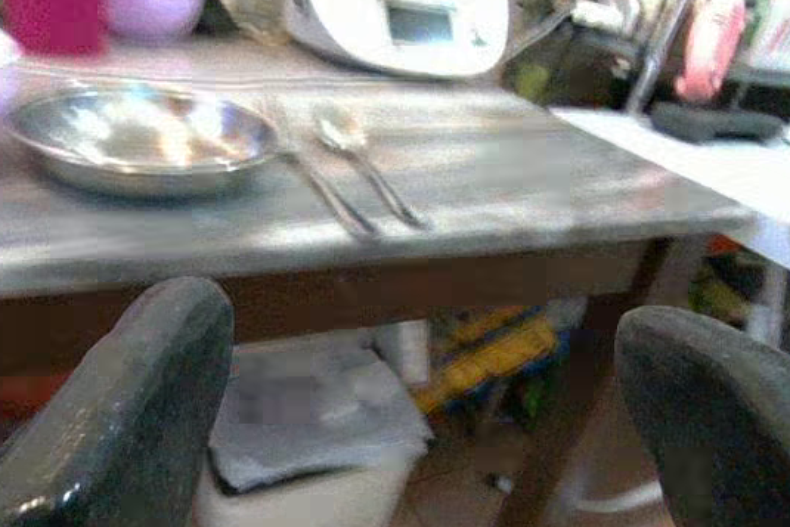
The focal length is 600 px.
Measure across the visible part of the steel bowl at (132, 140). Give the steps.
Real size ≈ 16.0 cm
Edges: (11, 135), (277, 146)
Size in the image = √((277 - 11)² + (146 - 135)²) = 266 px
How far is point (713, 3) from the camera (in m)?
0.838
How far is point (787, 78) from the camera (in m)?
1.034
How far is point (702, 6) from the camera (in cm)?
85.1
